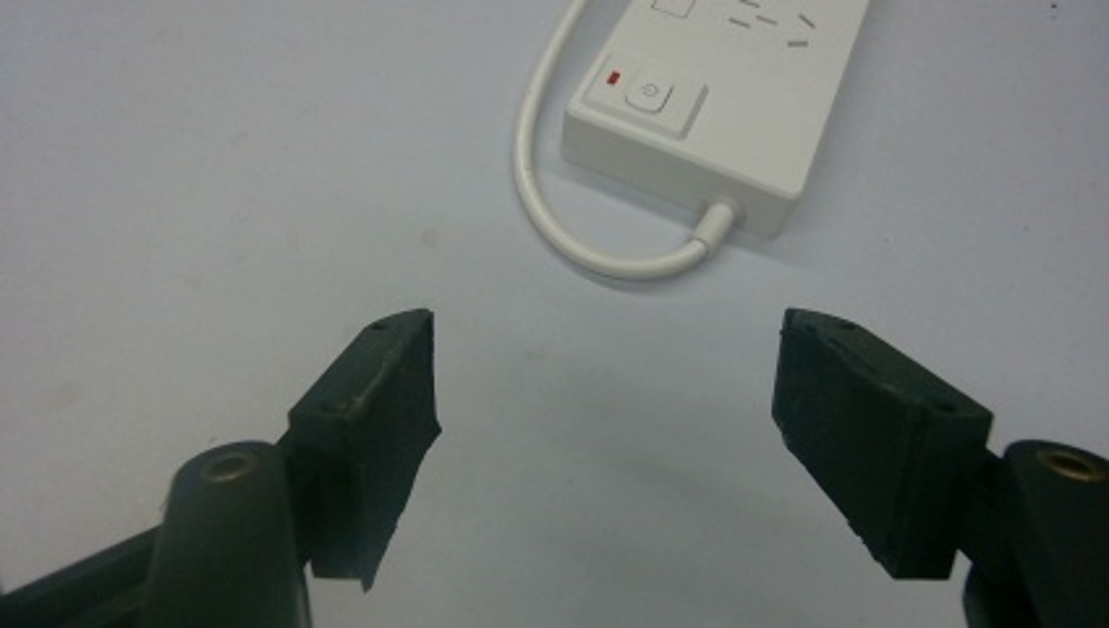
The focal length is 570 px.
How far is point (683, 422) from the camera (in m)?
0.176
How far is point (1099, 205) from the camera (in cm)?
21.8
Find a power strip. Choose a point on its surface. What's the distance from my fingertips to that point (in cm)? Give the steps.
Where the fingertips would meet: pixel (598, 346), depth ≈ 11.2 cm
Power strip: pixel (699, 111), depth ≈ 19.7 cm
Forward = object depth - fingertip depth = 19.7 - 11.2 = 8.5 cm
Right of the fingertips ≈ 4.2 cm
Down from the fingertips ≈ -7.7 cm
Distance = √(forward² + right² + down²) = √(8.5² + 4.2² + (-7.7)²) = 12.2 cm
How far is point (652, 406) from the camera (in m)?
0.178
